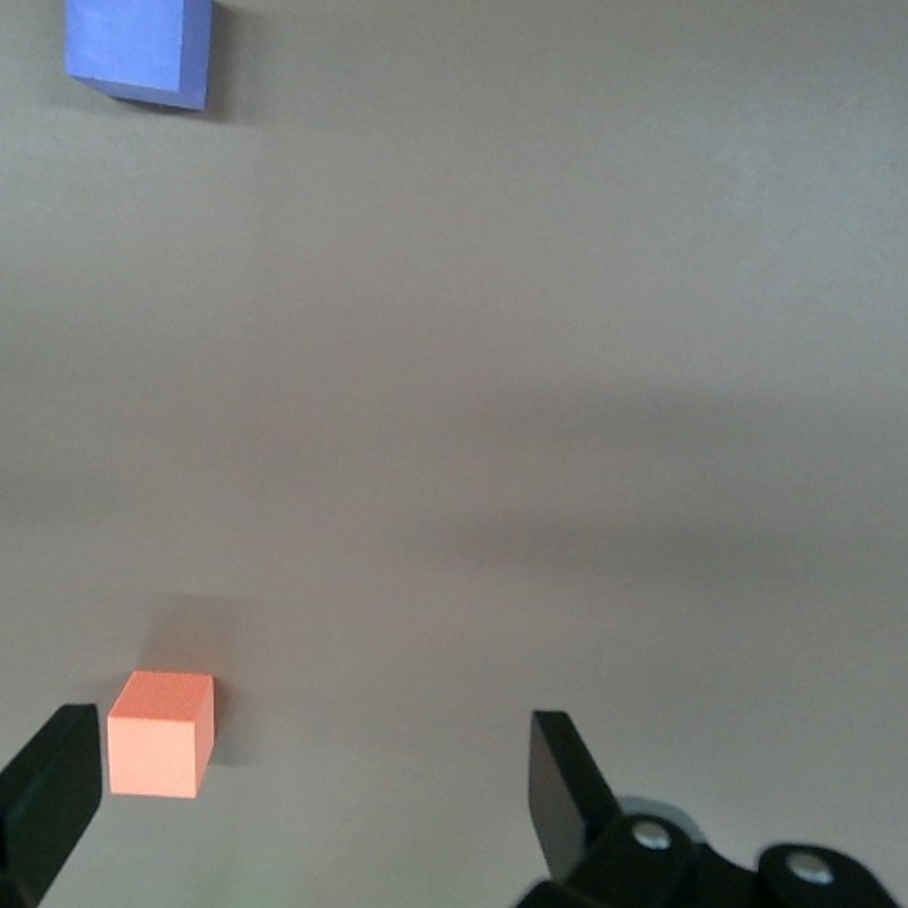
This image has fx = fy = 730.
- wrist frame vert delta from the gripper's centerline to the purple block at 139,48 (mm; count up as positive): 245
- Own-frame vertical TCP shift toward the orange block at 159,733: down
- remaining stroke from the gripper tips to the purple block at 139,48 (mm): 242
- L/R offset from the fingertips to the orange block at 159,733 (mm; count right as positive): -130
